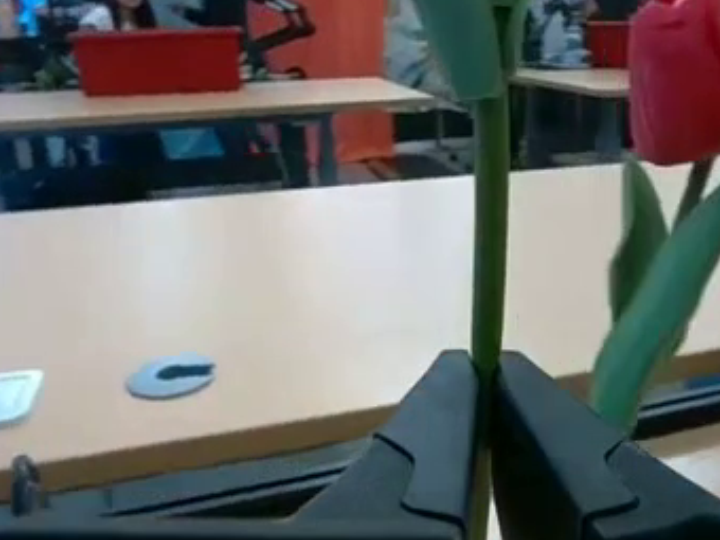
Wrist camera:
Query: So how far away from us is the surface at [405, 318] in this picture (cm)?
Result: Approximately 71.5 cm.
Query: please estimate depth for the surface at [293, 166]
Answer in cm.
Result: Somewhere near 310.5 cm.
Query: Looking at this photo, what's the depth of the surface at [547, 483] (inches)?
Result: It's roughly 2.7 in from the lens.
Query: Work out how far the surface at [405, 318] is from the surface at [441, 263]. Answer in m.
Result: The distance is about 0.164 m.
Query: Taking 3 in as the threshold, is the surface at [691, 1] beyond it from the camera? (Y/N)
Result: Y
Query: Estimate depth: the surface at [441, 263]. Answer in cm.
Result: About 85.8 cm from the camera.
